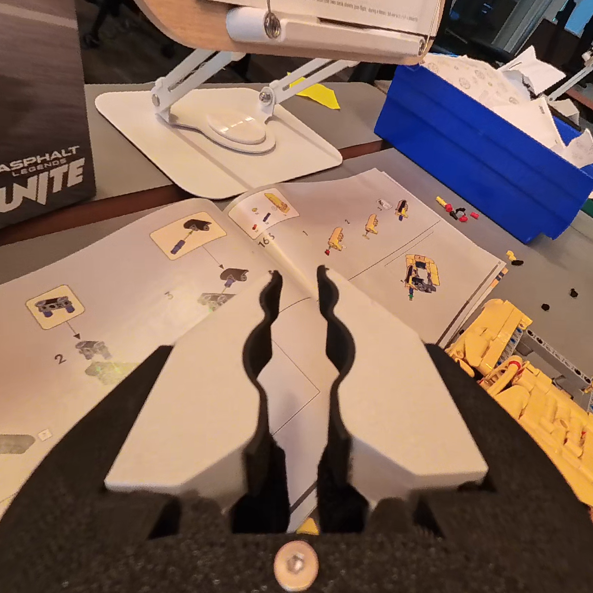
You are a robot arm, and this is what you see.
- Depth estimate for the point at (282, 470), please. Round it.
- about 0.18 m
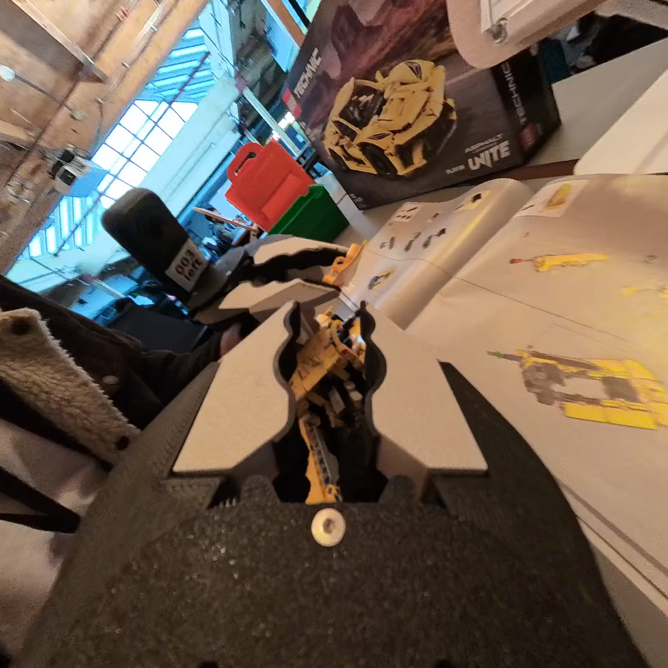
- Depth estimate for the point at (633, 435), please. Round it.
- about 0.13 m
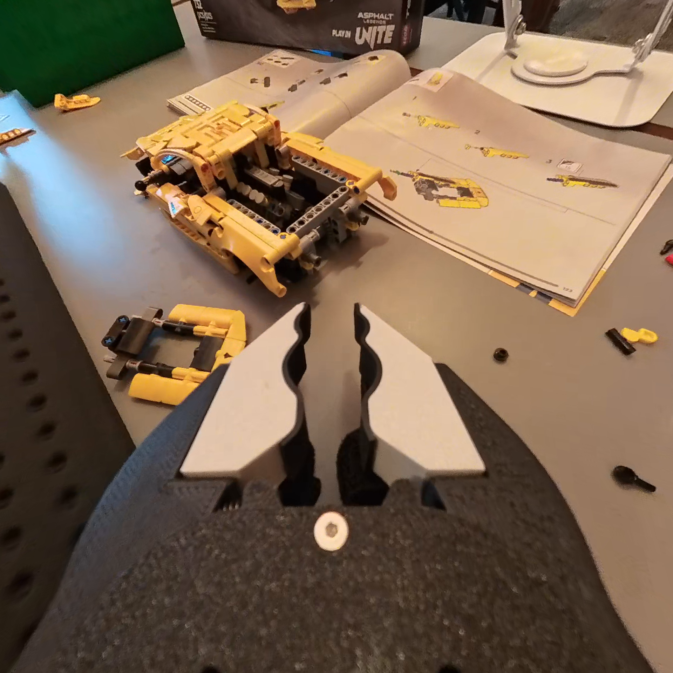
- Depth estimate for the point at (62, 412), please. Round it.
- about 0.16 m
